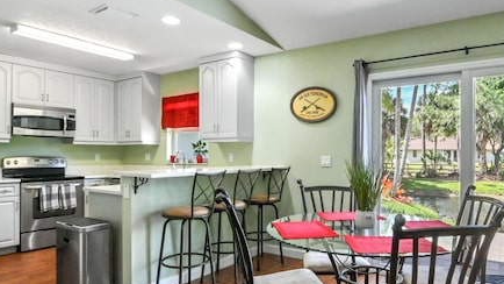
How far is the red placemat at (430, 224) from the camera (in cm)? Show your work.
Opposite edges: (404, 226), (448, 224)
Real size ≈ 28.6 cm
Size in pixels = √((448 - 404)² + (226 - 224)²) = 44 px
Focal length ≈ 360 px
Depth = focal length · real size / size in pixels = 360 · 28.6 / 44 = 234.0 cm
